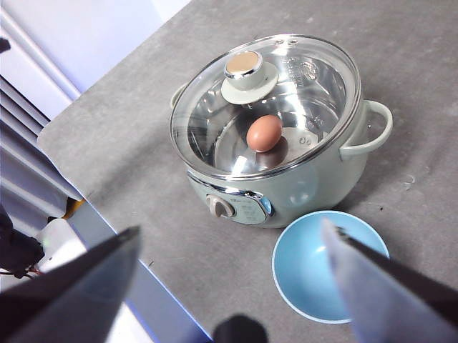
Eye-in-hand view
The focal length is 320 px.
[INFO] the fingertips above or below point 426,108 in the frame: below
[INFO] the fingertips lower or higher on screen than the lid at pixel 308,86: lower
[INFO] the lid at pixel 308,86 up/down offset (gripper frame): up by 0.020 meters
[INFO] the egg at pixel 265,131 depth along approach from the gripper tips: 0.308 meters
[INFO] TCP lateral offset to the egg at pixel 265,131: right by 0.042 meters
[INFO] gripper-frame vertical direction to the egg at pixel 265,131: down
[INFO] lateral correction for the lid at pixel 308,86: right
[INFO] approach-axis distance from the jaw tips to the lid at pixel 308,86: 0.346 meters
